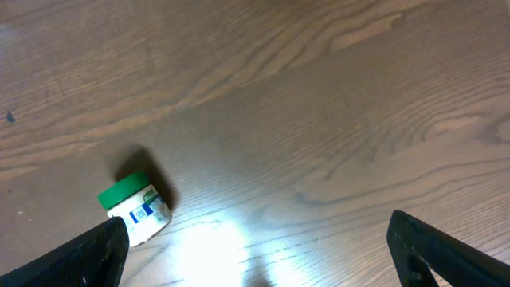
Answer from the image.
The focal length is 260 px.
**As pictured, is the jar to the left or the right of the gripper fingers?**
left

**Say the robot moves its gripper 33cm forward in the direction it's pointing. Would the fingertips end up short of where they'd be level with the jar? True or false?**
false

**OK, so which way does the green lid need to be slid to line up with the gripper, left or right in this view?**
right

